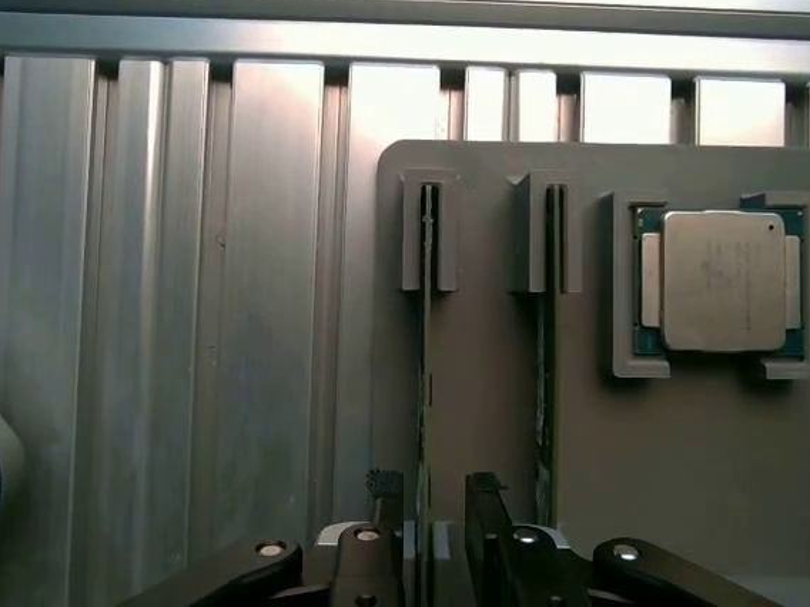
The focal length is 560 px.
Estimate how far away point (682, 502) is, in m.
0.180
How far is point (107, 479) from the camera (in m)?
0.190
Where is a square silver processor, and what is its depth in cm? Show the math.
Pixel: (725, 257)
Opposite edges: (723, 211), (723, 352)
Span in the image = 352 - 211 = 141 px
True span ~ 4.3 cm
Distance = focal length * true span / span in the image = 560 * 4.3 / 141 = 17.1 cm
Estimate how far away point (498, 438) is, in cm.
18.1
